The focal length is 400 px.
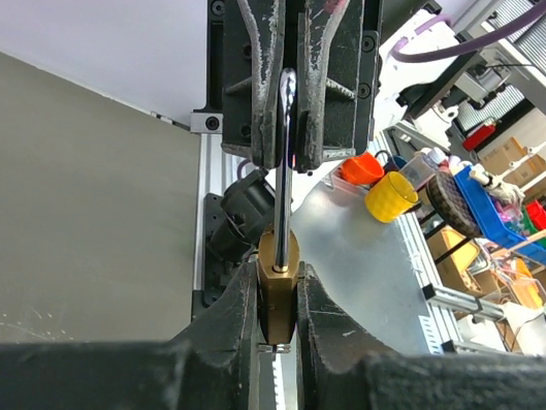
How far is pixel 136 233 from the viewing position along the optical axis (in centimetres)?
54.3

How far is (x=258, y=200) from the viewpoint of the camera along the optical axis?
49.7 cm

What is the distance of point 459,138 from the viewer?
14.285 ft

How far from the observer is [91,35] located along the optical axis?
0.646 m

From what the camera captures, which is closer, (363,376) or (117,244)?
(363,376)

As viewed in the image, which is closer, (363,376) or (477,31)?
(363,376)

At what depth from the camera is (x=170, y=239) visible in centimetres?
56.9

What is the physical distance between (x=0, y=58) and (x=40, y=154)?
185 millimetres

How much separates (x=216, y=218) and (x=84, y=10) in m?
0.371

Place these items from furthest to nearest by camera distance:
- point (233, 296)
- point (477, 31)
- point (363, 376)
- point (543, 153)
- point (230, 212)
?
point (543, 153)
point (477, 31)
point (230, 212)
point (233, 296)
point (363, 376)

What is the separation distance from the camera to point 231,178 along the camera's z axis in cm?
72.2

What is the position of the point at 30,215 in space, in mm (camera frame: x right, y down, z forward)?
(-287, 12, 475)

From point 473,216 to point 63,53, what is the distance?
1554 millimetres

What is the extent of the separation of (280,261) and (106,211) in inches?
18.70

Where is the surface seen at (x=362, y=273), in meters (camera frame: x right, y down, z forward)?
(0.171, 0.130, 0.763)

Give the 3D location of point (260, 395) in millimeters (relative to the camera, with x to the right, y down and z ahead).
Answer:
(-15, 236, 491)

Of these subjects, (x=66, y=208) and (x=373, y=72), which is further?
(x=66, y=208)

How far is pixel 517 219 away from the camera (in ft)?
5.419

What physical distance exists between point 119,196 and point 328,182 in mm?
475

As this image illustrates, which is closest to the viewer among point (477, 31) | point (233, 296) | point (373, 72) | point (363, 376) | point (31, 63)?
point (363, 376)

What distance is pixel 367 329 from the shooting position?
0.675m

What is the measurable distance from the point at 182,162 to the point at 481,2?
0.564m

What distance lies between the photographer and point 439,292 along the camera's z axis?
2.708ft
